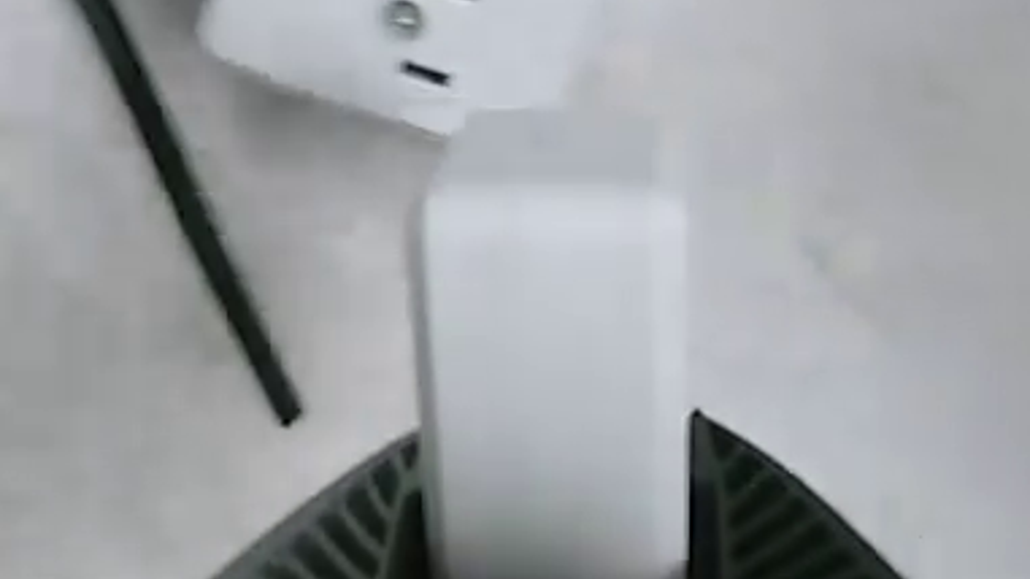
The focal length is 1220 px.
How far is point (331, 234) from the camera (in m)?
0.19
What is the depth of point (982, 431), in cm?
20.2
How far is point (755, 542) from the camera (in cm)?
10.9
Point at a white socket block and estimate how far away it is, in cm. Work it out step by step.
Position in the image: (552, 220)
Opposite edges: (422, 431), (684, 427)
Size in pixels = √((684 − 422)² + (431 − 427)²) = 262 px
Actual size ≈ 2.2 cm
Distance = focal length × actual size / size in pixels = 1220 × 2.2 / 262 = 10.2 cm
